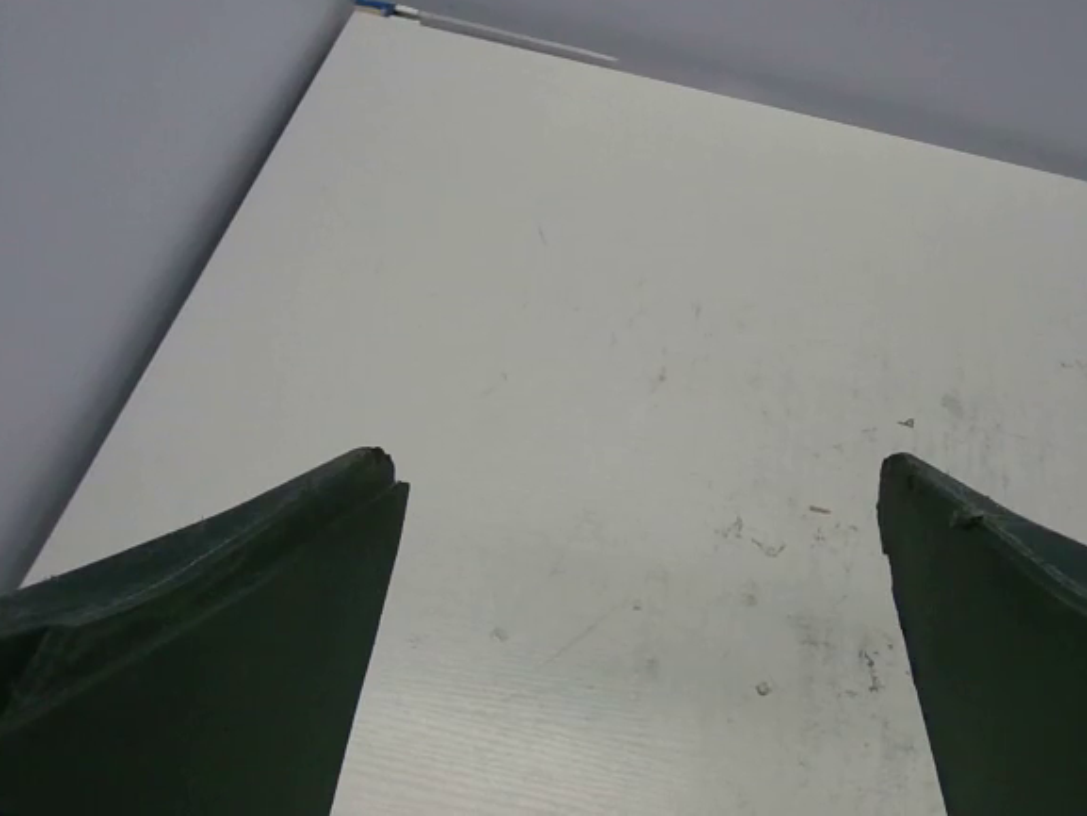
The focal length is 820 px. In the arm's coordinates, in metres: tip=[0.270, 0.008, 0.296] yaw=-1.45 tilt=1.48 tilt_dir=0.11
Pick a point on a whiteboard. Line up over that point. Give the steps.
Whiteboard: at (647, 296)
Going straight down, the gripper lands at: (540, 746)
Error right in the picture: about 0.044 m
Error up in the picture: about 0.277 m
Picture right, in the arm's axes = (cos(yaw), sin(yaw)) = (cos(-1.45), sin(-1.45)) = (0.121, -0.993)
Picture up, in the arm's axes = (-sin(yaw), cos(yaw)) = (0.993, 0.121)
Move = error right * picture right + error up * picture up = 0.044 * (0.121, -0.993) + 0.277 * (0.993, 0.121) = (0.280, -0.010) m
Target = tip + move = (0.270, 0.008) + (0.280, -0.010) = (0.550, -0.002) m
Length of the move = sqrt(0.280^2 + (-0.010)^2) = 0.280 m
Already lined up (within 0.02 m)? 0.280 >= 0.02, so no
